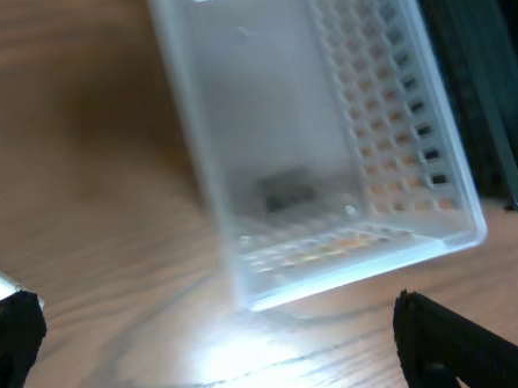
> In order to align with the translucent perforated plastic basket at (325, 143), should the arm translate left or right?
Right.
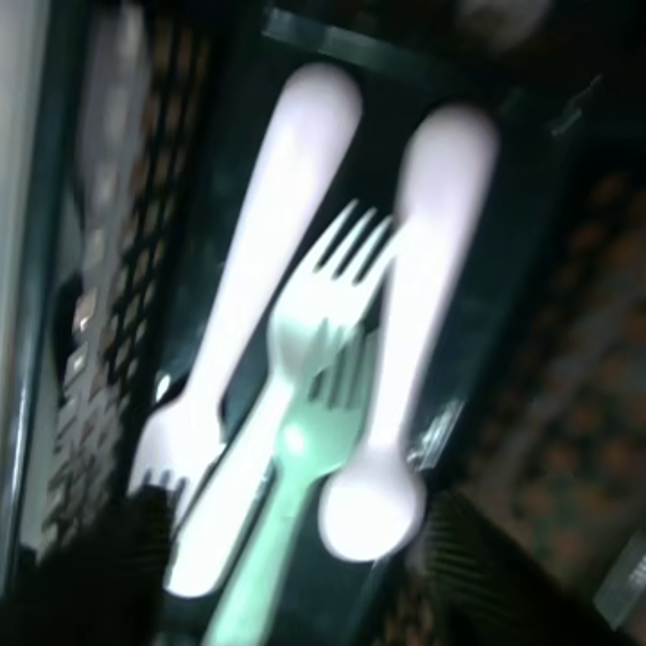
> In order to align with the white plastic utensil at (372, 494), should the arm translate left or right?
Right.
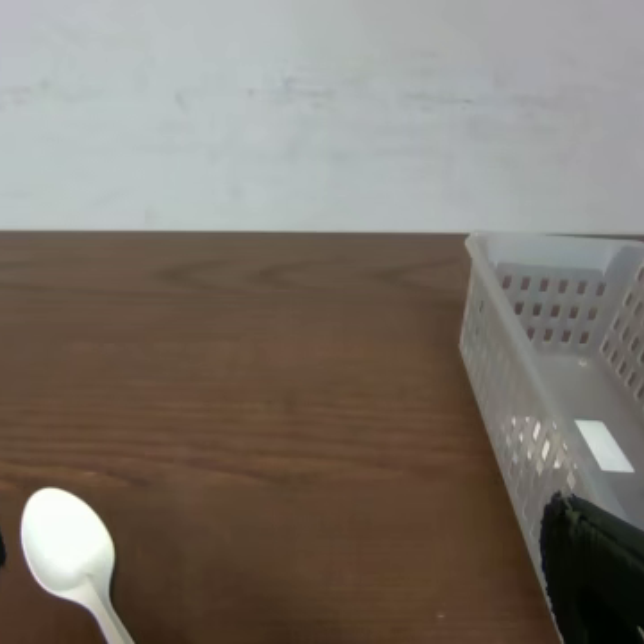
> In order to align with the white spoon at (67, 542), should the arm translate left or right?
Left.
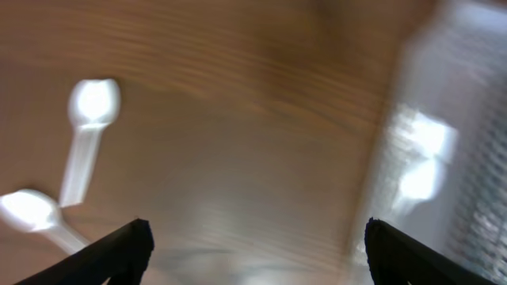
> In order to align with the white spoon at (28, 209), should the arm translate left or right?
Left.
